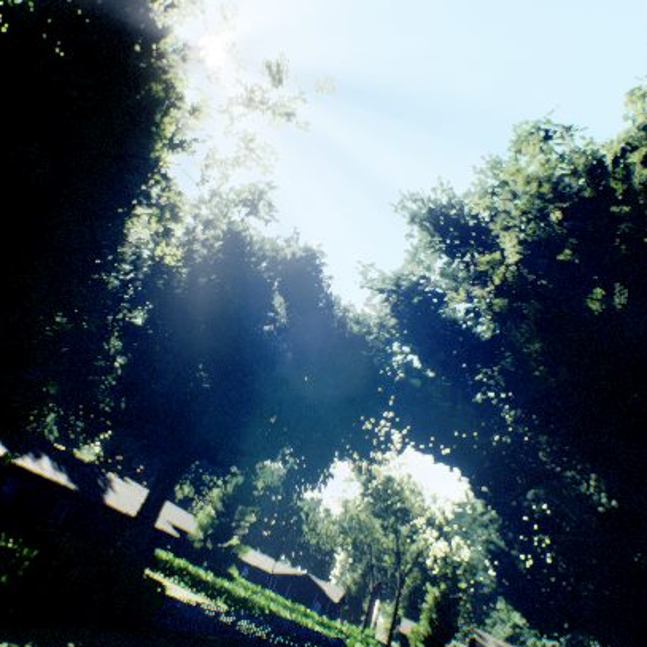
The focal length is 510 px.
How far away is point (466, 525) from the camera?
1738 inches

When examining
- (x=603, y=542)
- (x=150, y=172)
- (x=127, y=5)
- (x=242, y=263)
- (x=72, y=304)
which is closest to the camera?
(x=127, y=5)

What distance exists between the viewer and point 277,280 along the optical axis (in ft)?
132

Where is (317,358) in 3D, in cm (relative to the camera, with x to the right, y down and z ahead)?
(-52, 227, 3425)

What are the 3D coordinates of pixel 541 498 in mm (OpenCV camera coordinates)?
(14246, 11421, 35106)

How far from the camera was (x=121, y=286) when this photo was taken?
32691 mm

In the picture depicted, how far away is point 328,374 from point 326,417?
501 cm

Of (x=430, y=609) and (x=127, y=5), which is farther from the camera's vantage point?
(x=430, y=609)

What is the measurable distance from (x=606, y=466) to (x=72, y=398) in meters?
29.8

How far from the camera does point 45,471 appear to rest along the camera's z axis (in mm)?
34424

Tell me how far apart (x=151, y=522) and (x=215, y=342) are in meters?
13.4

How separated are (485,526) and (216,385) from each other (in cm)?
2328

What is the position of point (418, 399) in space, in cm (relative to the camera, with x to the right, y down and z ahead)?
(523, 418, 2898)

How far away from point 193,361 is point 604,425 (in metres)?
28.5

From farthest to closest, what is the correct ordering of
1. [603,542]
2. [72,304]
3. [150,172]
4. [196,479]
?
[196,479], [603,542], [72,304], [150,172]

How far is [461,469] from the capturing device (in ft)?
91.9

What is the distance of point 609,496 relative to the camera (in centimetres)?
2907

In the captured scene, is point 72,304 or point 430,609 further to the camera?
point 430,609

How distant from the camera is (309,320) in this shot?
36.0 metres

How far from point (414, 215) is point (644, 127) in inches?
553

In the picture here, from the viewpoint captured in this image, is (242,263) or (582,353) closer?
(582,353)

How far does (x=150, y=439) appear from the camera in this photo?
34154 millimetres

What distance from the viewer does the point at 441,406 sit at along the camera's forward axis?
89.9ft
